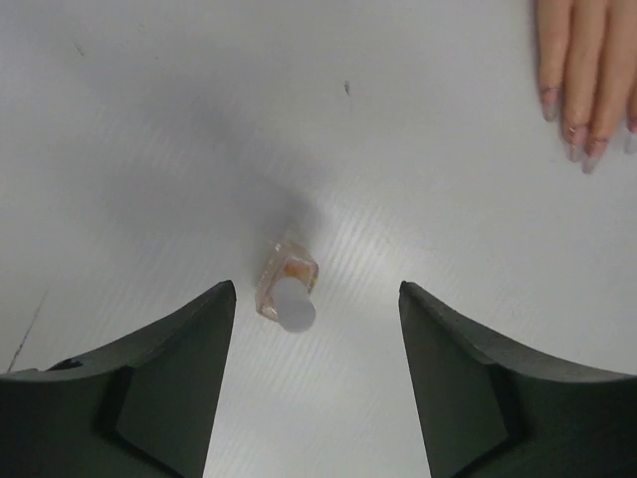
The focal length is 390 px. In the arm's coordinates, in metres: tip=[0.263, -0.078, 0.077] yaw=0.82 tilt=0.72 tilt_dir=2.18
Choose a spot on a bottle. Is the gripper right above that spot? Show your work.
Bottle: at (291, 274)
Going straight down, the gripper lands at: (296, 252)
Gap right in the picture ≈ -0.005 m
Gap up in the picture ≈ -0.008 m
Picture right, in the arm's axes = (cos(yaw), sin(yaw)) = (cos(0.82), sin(0.82)) = (0.682, 0.731)
Picture up, in the arm's axes = (-sin(yaw), cos(yaw)) = (-0.731, 0.682)
Move = gap right * picture right + gap up * picture up = -0.005 * (0.682, 0.731) + (-0.008) * (-0.731, 0.682) = (0.002, -0.009) m
Target = tip + move = (0.263, -0.078) + (0.002, -0.009) = (0.265, -0.087) m
Distance to move = sqrt(0.002^2 + (-0.009)^2) = 0.009 m
Lined up (within 0.02 m)? 0.009 < 0.02, so yes
